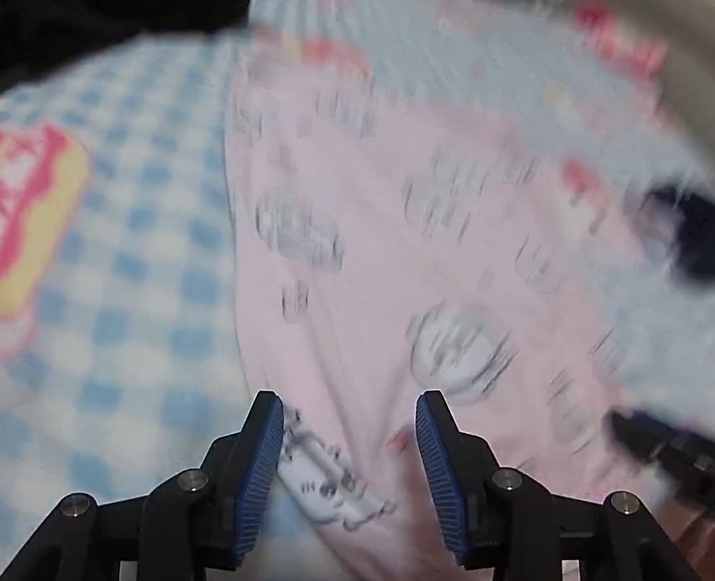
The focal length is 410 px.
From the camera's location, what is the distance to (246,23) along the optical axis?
0.912 ft

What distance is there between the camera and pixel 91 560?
0.049 m

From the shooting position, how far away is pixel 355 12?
0.364m

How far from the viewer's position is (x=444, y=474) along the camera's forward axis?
0.084 metres

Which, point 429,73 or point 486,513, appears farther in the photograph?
point 429,73

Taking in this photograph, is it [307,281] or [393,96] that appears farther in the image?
[393,96]

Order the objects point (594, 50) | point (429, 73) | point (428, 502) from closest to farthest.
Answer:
1. point (428, 502)
2. point (429, 73)
3. point (594, 50)

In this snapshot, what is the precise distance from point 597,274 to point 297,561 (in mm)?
212

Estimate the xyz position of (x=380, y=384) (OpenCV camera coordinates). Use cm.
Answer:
(0.7, 3.0, 13.0)

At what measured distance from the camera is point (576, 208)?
0.805ft

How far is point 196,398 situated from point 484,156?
219 millimetres

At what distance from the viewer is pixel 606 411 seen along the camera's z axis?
151 mm

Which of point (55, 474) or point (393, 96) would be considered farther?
point (393, 96)

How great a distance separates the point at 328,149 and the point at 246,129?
0.043 metres

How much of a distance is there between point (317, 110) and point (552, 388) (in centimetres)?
18.9

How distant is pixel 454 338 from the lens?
149mm

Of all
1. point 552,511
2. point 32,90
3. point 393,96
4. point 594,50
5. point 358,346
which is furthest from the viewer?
point 594,50

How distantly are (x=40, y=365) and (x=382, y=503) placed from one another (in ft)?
0.369

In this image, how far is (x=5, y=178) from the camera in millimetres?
124

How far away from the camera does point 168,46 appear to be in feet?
0.719

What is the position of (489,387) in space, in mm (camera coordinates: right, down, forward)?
(49, 35, 142)

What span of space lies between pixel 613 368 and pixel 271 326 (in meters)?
0.159

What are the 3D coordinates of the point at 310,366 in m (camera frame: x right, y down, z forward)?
(-0.015, 0.024, 0.126)
